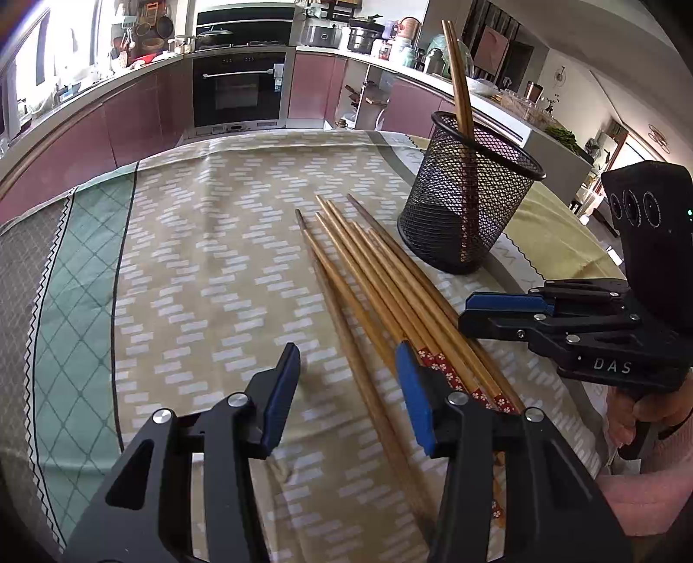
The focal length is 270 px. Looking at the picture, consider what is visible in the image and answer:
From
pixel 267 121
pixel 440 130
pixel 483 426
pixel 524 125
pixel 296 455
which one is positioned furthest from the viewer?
pixel 267 121

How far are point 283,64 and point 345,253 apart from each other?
226.3 cm

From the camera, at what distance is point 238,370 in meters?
0.120

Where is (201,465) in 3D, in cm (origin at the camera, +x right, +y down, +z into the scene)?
(-6.6, 8.3, 8.5)

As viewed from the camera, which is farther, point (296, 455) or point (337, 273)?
point (337, 273)

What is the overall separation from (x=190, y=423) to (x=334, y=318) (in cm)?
9.8

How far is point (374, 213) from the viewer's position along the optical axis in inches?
8.67

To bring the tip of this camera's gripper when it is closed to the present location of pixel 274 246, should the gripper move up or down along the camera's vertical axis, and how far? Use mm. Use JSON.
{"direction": "up", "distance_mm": 58}

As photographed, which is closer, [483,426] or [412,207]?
[483,426]

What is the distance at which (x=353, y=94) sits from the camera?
5.211ft

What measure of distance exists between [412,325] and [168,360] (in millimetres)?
138

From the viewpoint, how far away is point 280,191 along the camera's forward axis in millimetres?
216

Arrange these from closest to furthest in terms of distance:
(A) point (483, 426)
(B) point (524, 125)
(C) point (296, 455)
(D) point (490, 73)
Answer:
1. (A) point (483, 426)
2. (C) point (296, 455)
3. (B) point (524, 125)
4. (D) point (490, 73)

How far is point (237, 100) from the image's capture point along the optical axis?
5.611 feet

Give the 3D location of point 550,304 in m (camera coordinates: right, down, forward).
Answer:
(0.128, 0.015, 0.133)

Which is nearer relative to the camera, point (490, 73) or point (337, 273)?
point (337, 273)

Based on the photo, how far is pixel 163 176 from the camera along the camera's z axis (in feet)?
0.636

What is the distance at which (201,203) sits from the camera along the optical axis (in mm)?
184

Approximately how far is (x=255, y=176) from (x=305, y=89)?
2242 mm

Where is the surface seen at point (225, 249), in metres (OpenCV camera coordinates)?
(-0.083, -0.021, 0.165)

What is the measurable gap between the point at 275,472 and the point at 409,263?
15.7 cm

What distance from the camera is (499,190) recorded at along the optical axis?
0.452 ft

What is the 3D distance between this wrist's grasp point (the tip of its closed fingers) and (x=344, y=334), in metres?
0.014

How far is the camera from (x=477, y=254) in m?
0.183

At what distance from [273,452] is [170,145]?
6.781ft

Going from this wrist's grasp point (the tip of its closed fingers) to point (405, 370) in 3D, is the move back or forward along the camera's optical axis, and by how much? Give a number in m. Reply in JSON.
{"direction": "back", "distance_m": 0.028}

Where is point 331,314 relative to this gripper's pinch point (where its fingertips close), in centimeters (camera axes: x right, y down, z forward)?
(-1.0, -1.6, 2.1)
